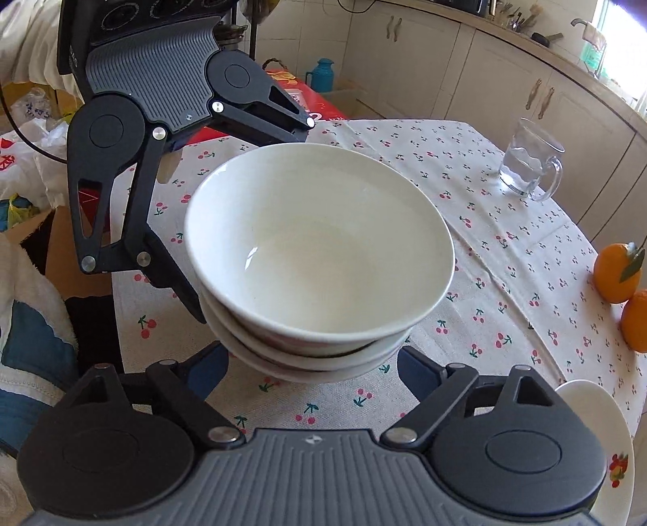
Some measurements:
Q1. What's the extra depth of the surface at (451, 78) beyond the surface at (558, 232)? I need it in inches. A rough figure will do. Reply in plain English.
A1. That's about 27 in.

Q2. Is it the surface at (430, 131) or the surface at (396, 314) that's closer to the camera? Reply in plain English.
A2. Closer: the surface at (396, 314)

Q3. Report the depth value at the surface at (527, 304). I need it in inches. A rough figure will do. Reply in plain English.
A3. Approximately 9 in.

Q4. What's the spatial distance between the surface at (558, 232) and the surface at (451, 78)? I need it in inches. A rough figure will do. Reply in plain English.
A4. Best guess: 43 in.

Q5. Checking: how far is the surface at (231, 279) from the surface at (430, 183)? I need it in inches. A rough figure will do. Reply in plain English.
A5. I get 11 in.

